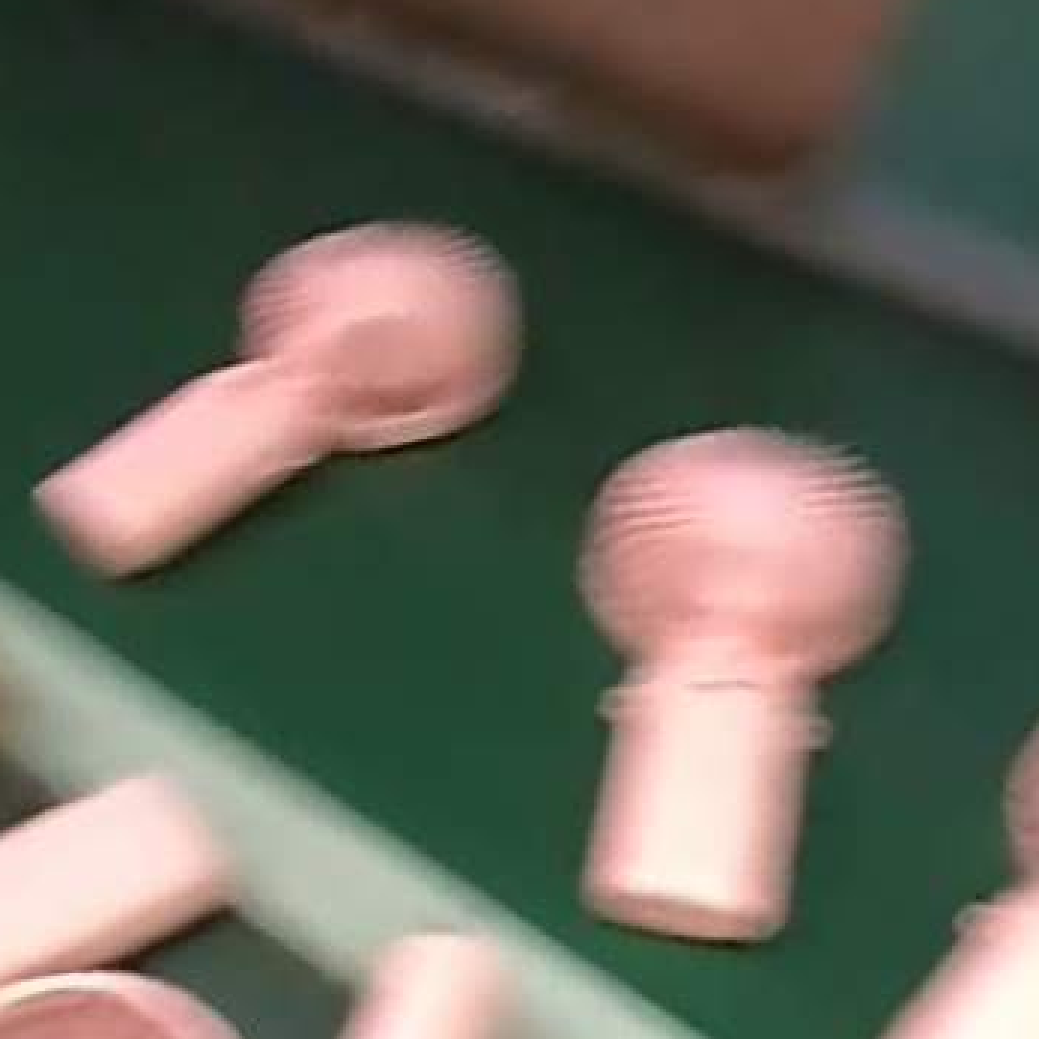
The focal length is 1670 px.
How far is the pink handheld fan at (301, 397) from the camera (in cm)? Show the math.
Edge pixels: (32, 496), (515, 276)
Real size: about 20.4 cm
Apparent size = sqrt((515 - 32)^2 + (496 - 276)^2) = 531 px
Depth = focal length * real size / apparent size = 1670 * 20.4 / 531 = 64.2 cm
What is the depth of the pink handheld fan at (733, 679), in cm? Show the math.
Edge pixels: (776, 429), (651, 932)
Real size: about 16.6 cm
Apparent size = sqrt((776 - 651)^2 + (932 - 429)^2) = 518 px
Depth = focal length * real size / apparent size = 1670 * 16.6 / 518 = 53.5 cm
